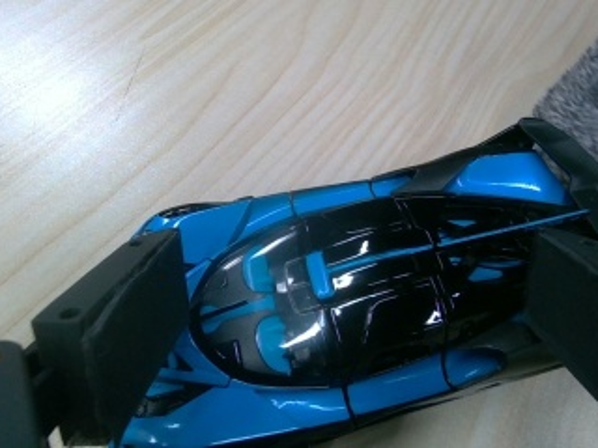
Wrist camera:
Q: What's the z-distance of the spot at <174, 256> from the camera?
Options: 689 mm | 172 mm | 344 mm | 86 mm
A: 86 mm
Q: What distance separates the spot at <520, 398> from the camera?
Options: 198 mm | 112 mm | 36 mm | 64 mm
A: 112 mm
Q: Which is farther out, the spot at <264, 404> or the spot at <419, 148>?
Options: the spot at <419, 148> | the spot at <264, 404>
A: the spot at <419, 148>
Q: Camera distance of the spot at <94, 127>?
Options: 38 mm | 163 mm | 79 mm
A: 163 mm
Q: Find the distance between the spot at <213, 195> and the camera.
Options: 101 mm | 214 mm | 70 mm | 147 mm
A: 147 mm
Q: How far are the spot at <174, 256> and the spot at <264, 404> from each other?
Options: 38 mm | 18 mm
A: 38 mm
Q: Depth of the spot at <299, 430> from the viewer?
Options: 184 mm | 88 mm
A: 88 mm
